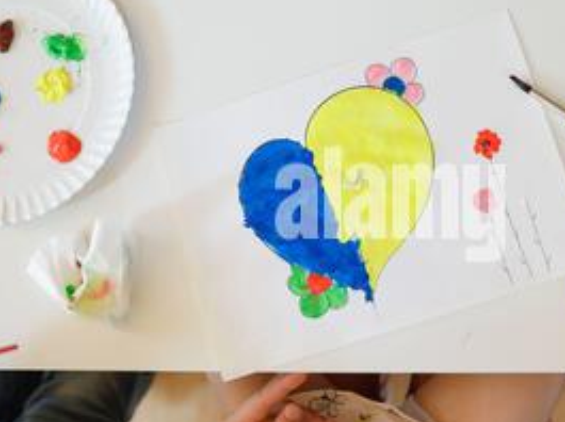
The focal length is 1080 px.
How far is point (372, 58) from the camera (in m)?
0.85
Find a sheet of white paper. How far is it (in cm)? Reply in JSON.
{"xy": [440, 226], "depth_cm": 83.8}
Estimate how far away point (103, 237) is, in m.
0.84
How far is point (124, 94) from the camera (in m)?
0.86
